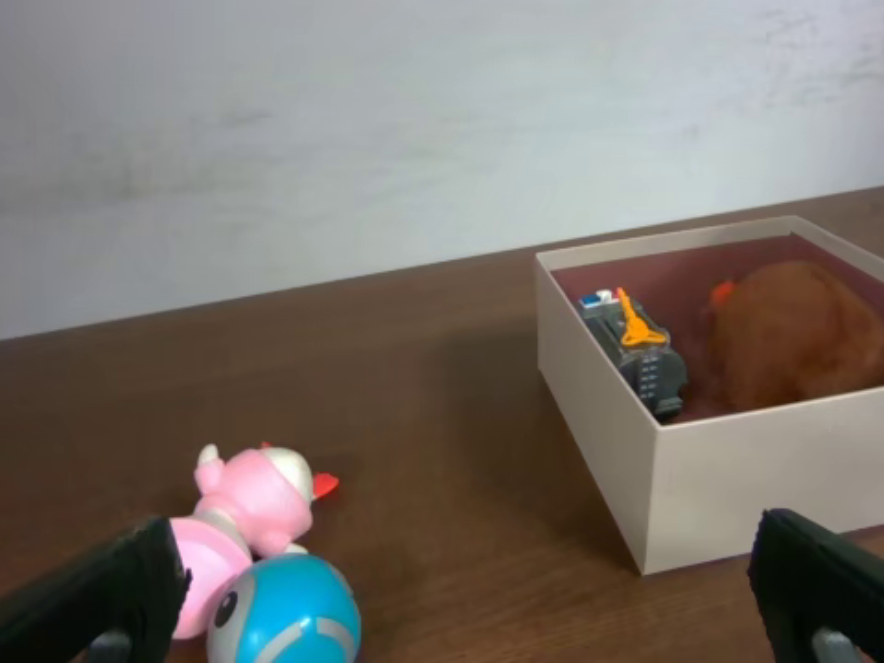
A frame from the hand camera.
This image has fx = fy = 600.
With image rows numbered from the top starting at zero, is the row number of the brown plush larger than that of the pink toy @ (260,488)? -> No
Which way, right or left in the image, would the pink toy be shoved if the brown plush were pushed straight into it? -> Left
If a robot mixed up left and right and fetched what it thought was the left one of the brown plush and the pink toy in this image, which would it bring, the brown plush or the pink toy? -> The brown plush
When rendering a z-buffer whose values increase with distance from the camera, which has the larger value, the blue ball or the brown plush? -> The brown plush
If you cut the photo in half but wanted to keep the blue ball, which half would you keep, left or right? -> Left
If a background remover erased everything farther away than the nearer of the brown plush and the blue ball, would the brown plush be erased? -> Yes
